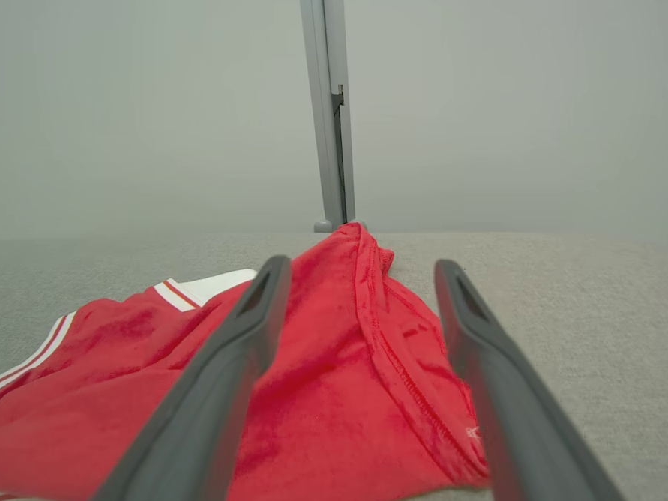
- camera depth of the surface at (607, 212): 62.7cm
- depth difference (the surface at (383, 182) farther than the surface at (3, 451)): 50.8cm
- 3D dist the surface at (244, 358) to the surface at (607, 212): 76.2cm
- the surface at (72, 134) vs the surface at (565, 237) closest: the surface at (565, 237)
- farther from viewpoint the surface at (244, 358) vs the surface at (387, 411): the surface at (387, 411)
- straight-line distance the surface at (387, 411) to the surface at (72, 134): 83.7cm
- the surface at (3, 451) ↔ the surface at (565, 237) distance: 49.2cm
